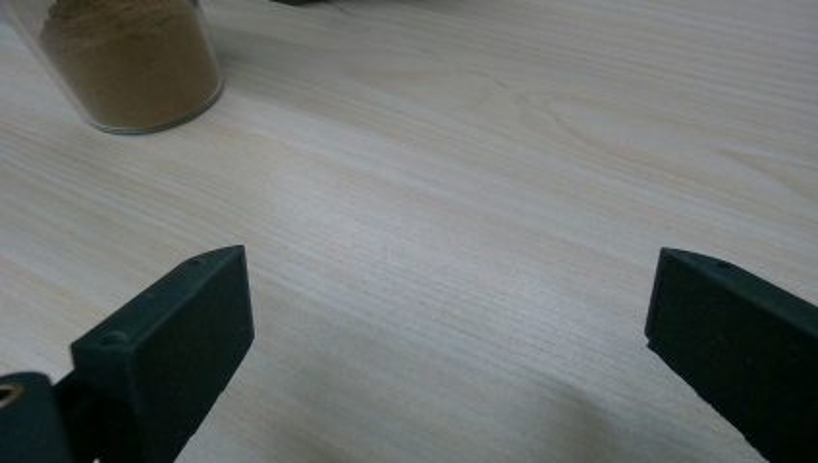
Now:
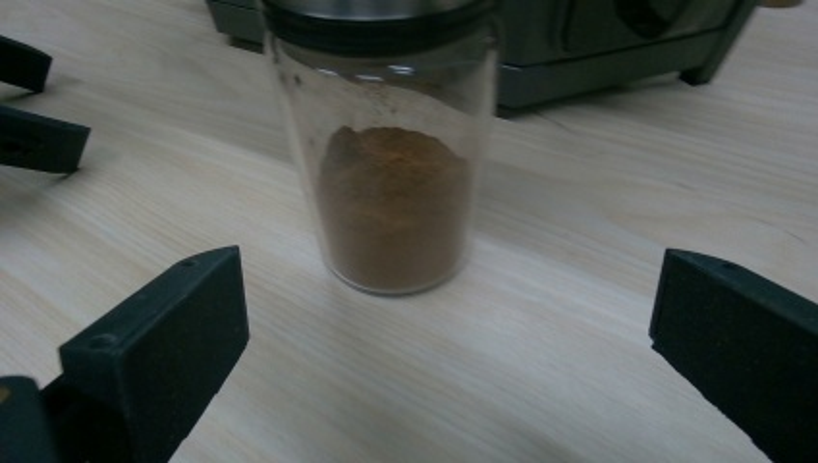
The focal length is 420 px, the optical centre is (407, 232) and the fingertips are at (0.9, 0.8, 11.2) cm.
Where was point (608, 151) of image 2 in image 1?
[375, 28]
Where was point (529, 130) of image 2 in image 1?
[313, 14]
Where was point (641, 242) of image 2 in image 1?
[370, 90]
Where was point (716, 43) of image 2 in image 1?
out of view
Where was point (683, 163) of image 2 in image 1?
[438, 36]
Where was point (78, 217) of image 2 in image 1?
out of view
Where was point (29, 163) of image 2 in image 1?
out of view
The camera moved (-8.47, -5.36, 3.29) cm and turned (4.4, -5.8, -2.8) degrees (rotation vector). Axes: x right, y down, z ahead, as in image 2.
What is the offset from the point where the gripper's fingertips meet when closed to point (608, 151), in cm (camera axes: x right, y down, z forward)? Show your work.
In image 1: (375, 28)
Lens distortion: small
With the camera's turn undone = (375, 28) rotated by (-4.4, 5.8, 2.8) degrees = (427, 67)
Disparity in x = 427 - 608 = -181 px
Pixels from centre = 427 - 407 = 20 px
Depth = (focal length · move right - pixels from centre · move ahead) / disparity = (420 · (-8.47) - 20 · 3.29) / (-181) = (-3557.4 - 65.8) / (-181) = -3623.2 / (-181) = 20.0 cm
Right of the camera = (x - centre x) · depth / focal length = (608 - 407) · 20.0 / 420 = 9.6 cm
Down from the camera = (y - centre y) · depth / focal length = (151 - 232) · 20.0 / 420 = -3.9 cm
From the fingertips = (right, down, depth) - fingertips = (9.6, -3.9, 20.0) - (0.9, 0.8, 11.2) = (8.7, -4.7, 8.8) cm
Would closing now pinch that exact spot? no
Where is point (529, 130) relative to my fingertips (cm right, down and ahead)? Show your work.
In image 1: (313, 14)
Lens distortion: small
With the camera's turn undone = (313, 14) rotated by (-4.4, 5.8, 2.8) degrees = (369, 53)
Disparity in x = 369 - 529 = -160 px
Pixels from centre = 369 - 407 = -38 px
Depth = (focal length · move right - pixels from centre · move ahead) / disparity = (420 · (-8.47) - (-38) · 3.29) / (-160) = (-3557.4 - (-125.02)) / (-160) = -3432.38 / (-160) = 21.5 cm
Right of the camera = (x - centre x) · depth / focal length = (529 - 407) · 21.5 / 420 = 6.2 cm
Down from the camera = (y - centre y) · depth / focal length = (130 - 232) · 21.5 / 420 = -5.2 cm
From the fingertips = (right, down, depth) - fingertips = (6.2, -5.2, 21.5) - (0.9, 0.8, 11.2) = (5.3, -6.0, 10.3) cm
Would closing now pinch that exact spot? no
